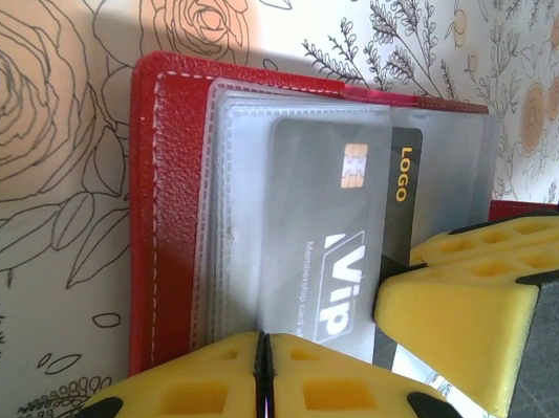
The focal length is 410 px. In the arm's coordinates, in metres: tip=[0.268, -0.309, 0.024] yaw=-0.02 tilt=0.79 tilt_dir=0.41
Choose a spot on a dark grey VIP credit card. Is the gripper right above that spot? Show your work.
Dark grey VIP credit card: pixel (342, 179)
Going straight down, the gripper lands at: (237, 336)
Error right in the picture ≈ 0.022 m
Error up in the picture ≈ 0.038 m
Picture right, in the arm's axes = (cos(yaw), sin(yaw)) = (cos(-0.02), sin(-0.02)) = (1.000, -0.020)
Picture up, in the arm's axes = (-sin(yaw), cos(yaw)) = (0.020, 1.000)
Move = error right × picture right + error up × picture up = 0.022 × (1.000, -0.020) + 0.038 × (0.020, 1.000) = (0.023, 0.038) m
Target = tip + move = (0.268, -0.309) + (0.023, 0.038) = (0.291, -0.271) m
Length of the move = √(0.023² + 0.038²) = 0.044 m
Lined up (within 0.02 m)? 0.044 ≥ 0.02, so no
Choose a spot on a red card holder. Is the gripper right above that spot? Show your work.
Red card holder: pixel (170, 81)
Going straight down, the gripper lands at: (237, 336)
Error right in the picture ≈ -0.023 m
Error up in the picture ≈ 0.058 m
Picture right, in the arm's axes = (cos(yaw), sin(yaw)) = (cos(-0.02), sin(-0.02)) = (1.000, -0.020)
Picture up, in the arm's axes = (-sin(yaw), cos(yaw)) = (0.020, 1.000)
Move = error right × picture right + error up × picture up = -0.023 × (1.000, -0.020) + 0.058 × (0.020, 1.000) = (-0.022, 0.058) m
Target = tip + move = (0.268, -0.309) + (-0.022, 0.058) = (0.246, -0.251) m
Length of the move = √((-0.022)² + 0.058²) = 0.062 m
Lined up (within 0.02 m)? 0.062 ≥ 0.02, so no
